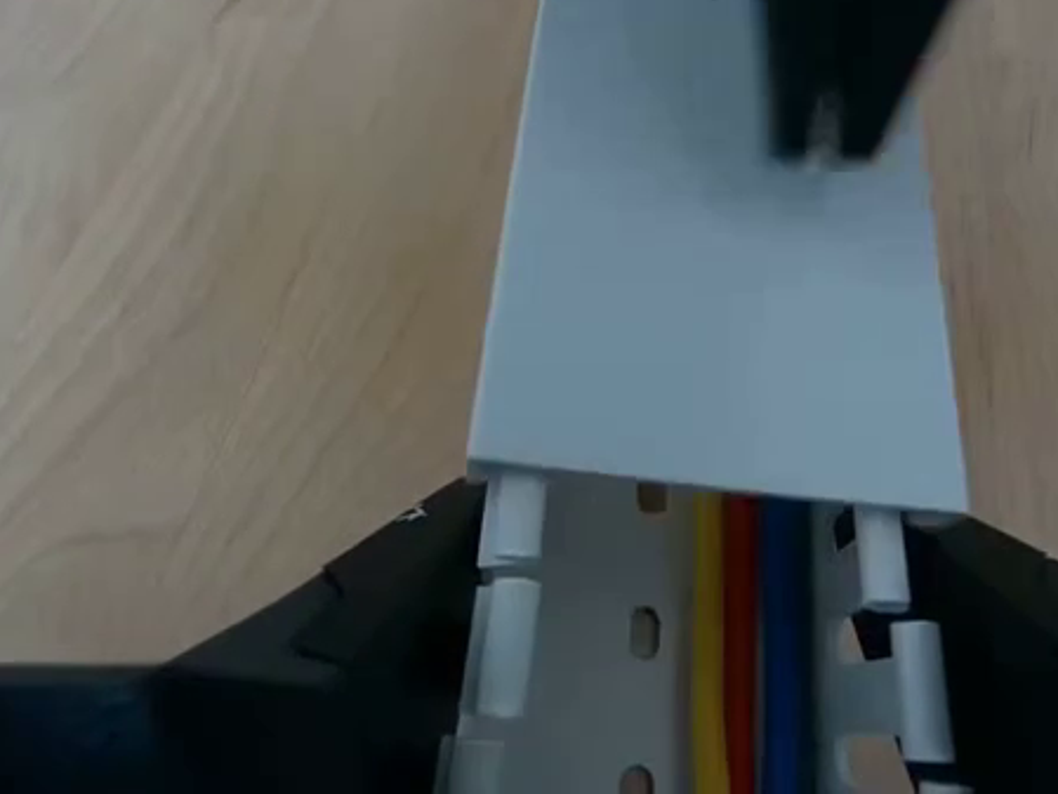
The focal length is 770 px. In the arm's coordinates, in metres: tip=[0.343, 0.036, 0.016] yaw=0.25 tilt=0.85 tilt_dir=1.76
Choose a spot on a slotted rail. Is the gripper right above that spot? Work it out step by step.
Slotted rail: pixel (651, 653)
Where the gripper would land: (655, 510)
Gap right in the image: about 0.001 m
Gap up in the image: about -0.017 m
Image right, in the arm's axes = (cos(yaw), sin(yaw)) = (cos(0.25), sin(0.25)) = (0.969, 0.247)
Image up, in the arm's axes = (-sin(yaw), cos(yaw)) = (-0.247, 0.969)
Move = gap right * image right + gap up * image up = 0.001 * (0.969, 0.247) + (-0.017) * (-0.247, 0.969) = (0.005, -0.016) m
New position = tip + move = (0.343, 0.036) + (0.005, -0.016) = (0.348, 0.020) m
Length of the move = sqrt(0.005^2 + (-0.016)^2) = 0.017 m
Lined up (within 0.02 m)? 0.017 < 0.02, so yes
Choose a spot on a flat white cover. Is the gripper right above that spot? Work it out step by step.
Flat white cover: pixel (722, 300)
Where the gripper would land: (655, 510)
Gap right in the image: about 0.003 m
Gap up in the image: about 0.011 m
Image right, in the arm's axes = (cos(yaw), sin(yaw)) = (cos(0.25), sin(0.25)) = (0.969, 0.247)
Image up, in the arm's axes = (-sin(yaw), cos(yaw)) = (-0.247, 0.969)
Move = gap right * image right + gap up * image up = 0.003 * (0.969, 0.247) + 0.011 * (-0.247, 0.969) = (0.000, 0.011) m
New position = tip + move = (0.343, 0.036) + (0.000, 0.011) = (0.343, 0.047) m
Length of the move = sqrt(0.000^2 + 0.011^2) = 0.011 m
Lined up (within 0.02 m)? 0.011 < 0.02, so yes
